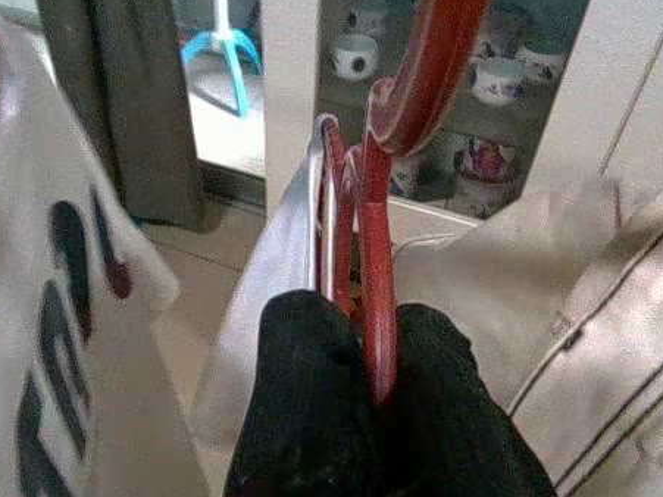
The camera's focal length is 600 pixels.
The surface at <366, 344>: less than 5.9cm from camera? no
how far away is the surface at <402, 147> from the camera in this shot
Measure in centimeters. Maybe 7cm.
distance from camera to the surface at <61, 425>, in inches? Around 12in.
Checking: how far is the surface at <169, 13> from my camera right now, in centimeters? 98cm or so.
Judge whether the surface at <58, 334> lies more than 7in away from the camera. yes
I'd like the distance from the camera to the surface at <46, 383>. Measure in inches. The surface at <46, 383> sits about 11in away.
